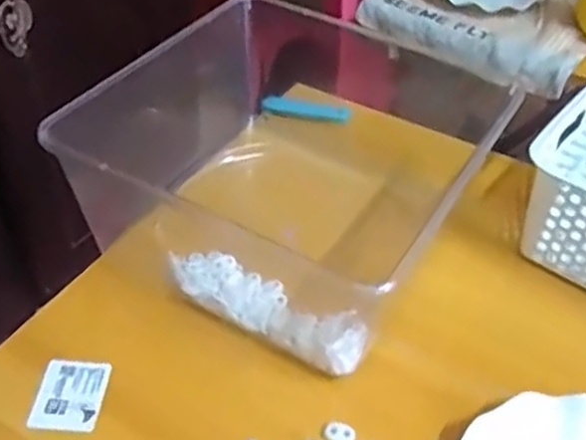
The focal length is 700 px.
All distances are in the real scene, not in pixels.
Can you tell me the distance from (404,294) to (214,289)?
16.5 centimetres

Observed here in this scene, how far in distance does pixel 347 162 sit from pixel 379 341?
23.0cm

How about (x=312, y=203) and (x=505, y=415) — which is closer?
(x=505, y=415)

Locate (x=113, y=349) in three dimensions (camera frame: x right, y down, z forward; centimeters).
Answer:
(-14.5, 10.5, 57.1)

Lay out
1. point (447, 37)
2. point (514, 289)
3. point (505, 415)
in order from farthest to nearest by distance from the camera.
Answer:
point (447, 37), point (514, 289), point (505, 415)

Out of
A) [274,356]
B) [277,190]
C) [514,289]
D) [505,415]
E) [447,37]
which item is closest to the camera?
[505,415]

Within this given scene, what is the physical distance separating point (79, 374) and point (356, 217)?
0.30 meters

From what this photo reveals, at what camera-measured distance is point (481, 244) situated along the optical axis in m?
0.67

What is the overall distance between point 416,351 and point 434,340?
0.85 inches

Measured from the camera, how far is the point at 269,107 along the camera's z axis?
81.3 cm

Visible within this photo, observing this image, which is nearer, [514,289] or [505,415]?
[505,415]

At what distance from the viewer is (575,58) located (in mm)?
924

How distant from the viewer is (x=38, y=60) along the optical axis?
921 mm

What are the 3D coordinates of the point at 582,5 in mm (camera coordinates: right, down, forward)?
(393, -291, 956)

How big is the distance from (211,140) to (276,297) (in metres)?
0.21

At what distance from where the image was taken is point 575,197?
574mm

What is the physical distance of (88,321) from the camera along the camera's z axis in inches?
23.03

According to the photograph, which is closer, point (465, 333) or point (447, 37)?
point (465, 333)

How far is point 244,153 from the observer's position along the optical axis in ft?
2.43

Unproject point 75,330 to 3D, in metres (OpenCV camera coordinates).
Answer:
(-0.179, 0.091, 0.577)

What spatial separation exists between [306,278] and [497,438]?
0.22 meters

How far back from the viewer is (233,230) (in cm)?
64.4

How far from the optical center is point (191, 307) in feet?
1.98
